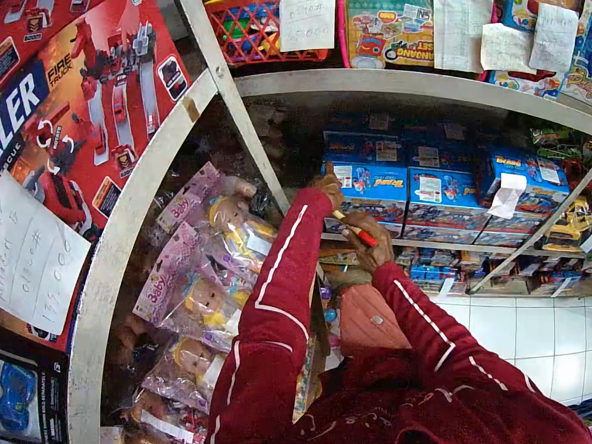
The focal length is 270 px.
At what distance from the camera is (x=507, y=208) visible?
442 mm

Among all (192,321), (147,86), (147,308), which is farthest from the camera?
(192,321)

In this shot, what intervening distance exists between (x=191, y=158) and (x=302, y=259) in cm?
59.0

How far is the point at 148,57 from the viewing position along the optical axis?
19.6 cm

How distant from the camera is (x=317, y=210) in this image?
428mm

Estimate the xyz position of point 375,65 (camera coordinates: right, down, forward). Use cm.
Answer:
(10.0, -21.6, 31.2)

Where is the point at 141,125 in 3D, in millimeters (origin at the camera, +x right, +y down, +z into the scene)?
(-149, -89, 212)

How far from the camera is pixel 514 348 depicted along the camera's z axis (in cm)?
101.6

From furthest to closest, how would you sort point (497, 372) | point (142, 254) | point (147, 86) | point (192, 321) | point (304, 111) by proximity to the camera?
point (304, 111) → point (142, 254) → point (192, 321) → point (497, 372) → point (147, 86)

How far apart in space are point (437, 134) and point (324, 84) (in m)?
0.402

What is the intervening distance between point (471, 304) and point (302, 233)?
1251mm

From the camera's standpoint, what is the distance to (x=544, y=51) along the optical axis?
18.0 cm

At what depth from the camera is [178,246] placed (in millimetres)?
569

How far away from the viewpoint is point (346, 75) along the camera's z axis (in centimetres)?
36.1

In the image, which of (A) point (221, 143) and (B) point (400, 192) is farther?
(A) point (221, 143)

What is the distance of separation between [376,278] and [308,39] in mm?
410

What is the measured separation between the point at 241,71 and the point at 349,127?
0.381 metres

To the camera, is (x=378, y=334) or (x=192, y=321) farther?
(x=378, y=334)

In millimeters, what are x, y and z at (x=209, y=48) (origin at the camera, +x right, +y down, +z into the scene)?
(-114, -206, 265)

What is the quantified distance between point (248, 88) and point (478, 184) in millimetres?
524

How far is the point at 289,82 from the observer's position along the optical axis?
0.376 m

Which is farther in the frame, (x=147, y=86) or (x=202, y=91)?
(x=202, y=91)

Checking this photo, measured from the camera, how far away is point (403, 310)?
16.71 inches
